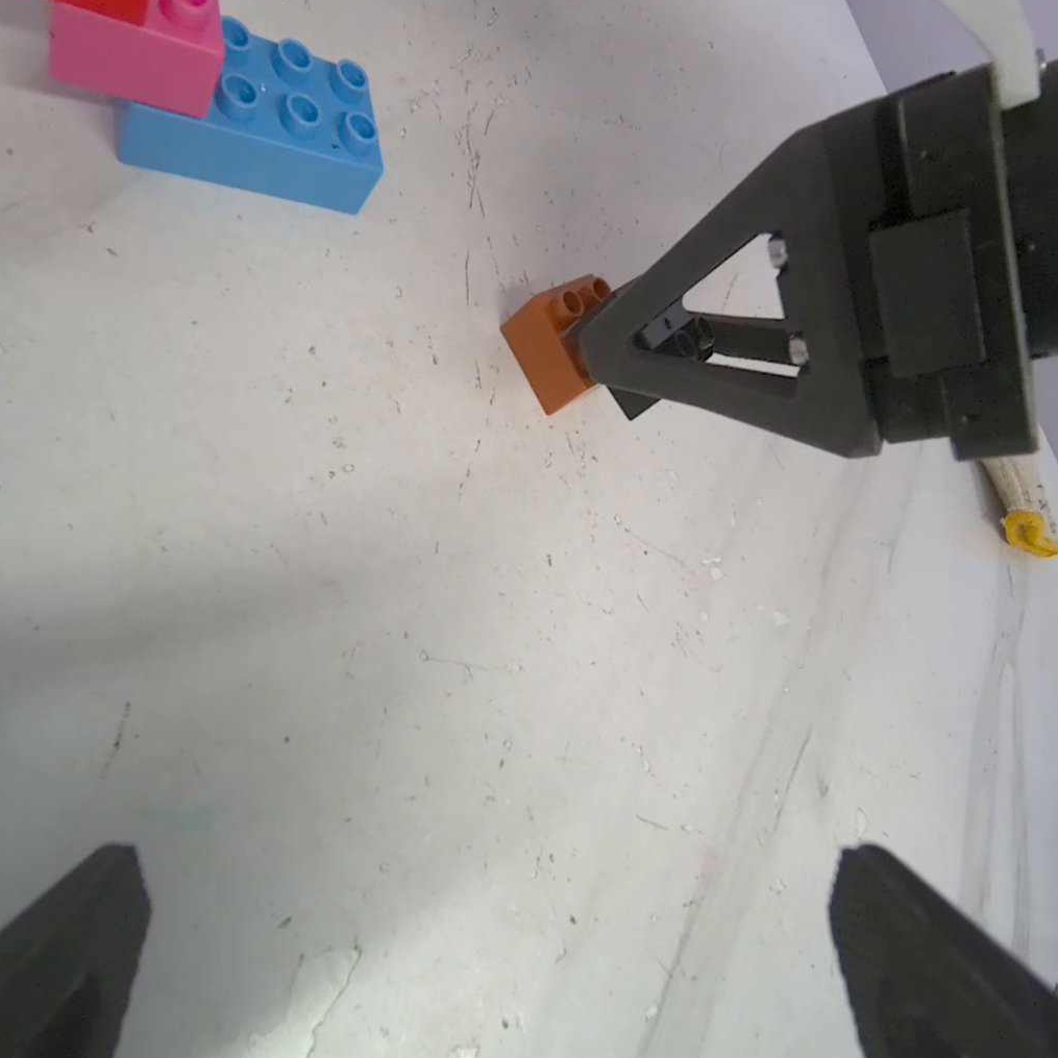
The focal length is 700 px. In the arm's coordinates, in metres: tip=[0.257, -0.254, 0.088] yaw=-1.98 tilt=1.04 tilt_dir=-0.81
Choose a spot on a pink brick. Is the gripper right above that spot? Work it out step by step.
Pink brick: pixel (156, 60)
Spot straight below the gripper: (312, 874)
Error right in the image ≈ -0.065 m
Error up in the image ≈ 0.145 m
Image right, in the arm's axes = (cos(yaw), sin(yaw)) = (cos(-1.98), sin(-1.98)) = (-0.398, -0.917)
Image up, in the arm's axes = (-sin(yaw), cos(yaw)) = (0.917, -0.398)
Move = error right · image right + error up · image up = -0.065 · (-0.398, -0.917) + 0.145 · (0.917, -0.398) = (0.159, 0.002) m
Target = tip + move = (0.257, -0.254) + (0.159, 0.002) = (0.416, -0.252) m
Length of the move = √(0.159² + 0.002²) = 0.159 m
Lined up (within 0.02 m)? 0.159 ≥ 0.02, so no
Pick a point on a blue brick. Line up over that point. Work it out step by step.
Blue brick: pixel (281, 139)
Spot straight below the gripper: (312, 874)
Error right in the image ≈ -0.036 m
Error up in the image ≈ 0.156 m
Image right, in the arm's axes = (cos(yaw), sin(yaw)) = (cos(-1.98), sin(-1.98)) = (-0.398, -0.917)
Image up, in the arm's axes = (-sin(yaw), cos(yaw)) = (0.917, -0.398)
Move = error right · image right + error up · image up = -0.036 · (-0.398, -0.917) + 0.156 · (0.917, -0.398) = (0.157, -0.029) m
Target = tip + move = (0.257, -0.254) + (0.157, -0.029) = (0.414, -0.283) m
Length of the move = √(0.157² + (-0.029)²) = 0.160 m
Lined up before moving (within 0.02 m)? 0.160 ≥ 0.02, so no
